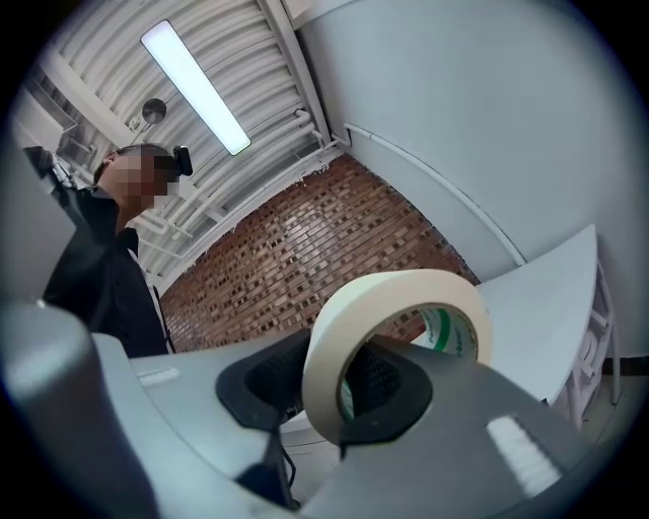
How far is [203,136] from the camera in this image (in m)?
1.064

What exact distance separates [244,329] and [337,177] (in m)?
1.618

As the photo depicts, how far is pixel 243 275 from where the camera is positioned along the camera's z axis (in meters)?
1.303

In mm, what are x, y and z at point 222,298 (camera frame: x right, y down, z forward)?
(-1006, 426, 1279)

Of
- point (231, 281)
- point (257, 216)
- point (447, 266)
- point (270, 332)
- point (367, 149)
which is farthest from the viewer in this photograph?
point (257, 216)

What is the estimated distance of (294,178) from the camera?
1.581m

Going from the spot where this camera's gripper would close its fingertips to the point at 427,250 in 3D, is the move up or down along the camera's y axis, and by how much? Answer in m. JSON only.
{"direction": "up", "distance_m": 0.076}

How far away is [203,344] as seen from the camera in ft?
3.823

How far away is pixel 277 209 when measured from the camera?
1.479m

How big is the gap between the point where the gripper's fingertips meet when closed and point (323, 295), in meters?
0.977

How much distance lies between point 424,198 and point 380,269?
0.591 metres

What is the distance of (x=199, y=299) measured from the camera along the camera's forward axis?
1.366 m

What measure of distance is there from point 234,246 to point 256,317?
0.787 meters

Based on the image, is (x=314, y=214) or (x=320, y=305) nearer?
(x=320, y=305)

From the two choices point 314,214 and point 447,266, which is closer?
point 447,266

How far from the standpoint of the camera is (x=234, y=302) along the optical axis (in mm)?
1227

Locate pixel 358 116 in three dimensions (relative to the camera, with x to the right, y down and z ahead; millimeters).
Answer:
(240, -1071, 941)

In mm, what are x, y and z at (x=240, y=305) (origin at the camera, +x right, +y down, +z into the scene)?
(-755, 450, 1201)

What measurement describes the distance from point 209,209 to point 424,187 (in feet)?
6.947

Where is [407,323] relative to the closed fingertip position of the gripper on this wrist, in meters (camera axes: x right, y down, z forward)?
(0.504, 0.382, 0.741)

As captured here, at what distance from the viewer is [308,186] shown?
4.861 ft

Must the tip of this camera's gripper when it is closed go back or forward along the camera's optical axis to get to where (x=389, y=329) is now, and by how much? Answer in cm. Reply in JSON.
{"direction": "forward", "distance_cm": 75.8}

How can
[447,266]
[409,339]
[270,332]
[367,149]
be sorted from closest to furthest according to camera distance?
1. [409,339]
2. [447,266]
3. [270,332]
4. [367,149]

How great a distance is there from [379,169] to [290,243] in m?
1.022

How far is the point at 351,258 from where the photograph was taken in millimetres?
1093

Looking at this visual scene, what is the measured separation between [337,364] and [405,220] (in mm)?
1213
